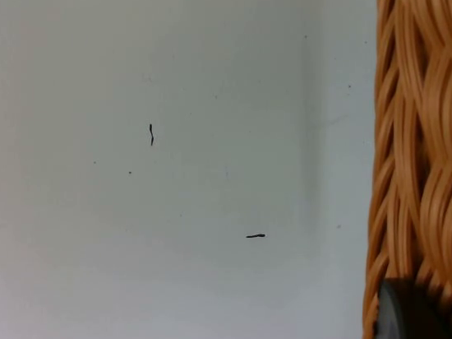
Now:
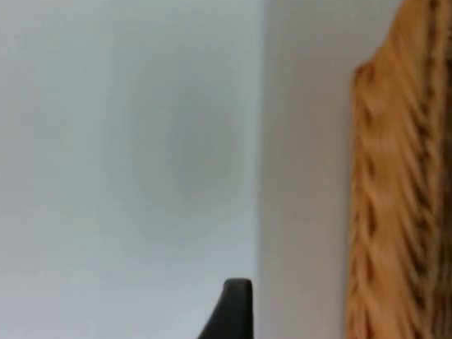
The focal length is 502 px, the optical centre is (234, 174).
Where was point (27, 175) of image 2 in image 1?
out of view
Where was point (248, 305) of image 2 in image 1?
on the gripper
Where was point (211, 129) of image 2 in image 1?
out of view
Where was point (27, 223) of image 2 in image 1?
out of view
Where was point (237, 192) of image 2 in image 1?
out of view
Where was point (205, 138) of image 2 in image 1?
out of view
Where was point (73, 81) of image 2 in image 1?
out of view
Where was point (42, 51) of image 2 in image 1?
out of view
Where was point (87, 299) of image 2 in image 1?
out of view
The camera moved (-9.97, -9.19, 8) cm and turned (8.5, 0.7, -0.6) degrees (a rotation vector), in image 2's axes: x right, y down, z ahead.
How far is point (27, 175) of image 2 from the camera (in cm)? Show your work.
Same point in image 1: out of view, so can't triangulate
Depth by eye: about 19.0 cm
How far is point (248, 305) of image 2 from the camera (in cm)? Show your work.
Same point in image 1: it moves with the camera, so can't triangulate
Depth by eye: about 10.8 cm
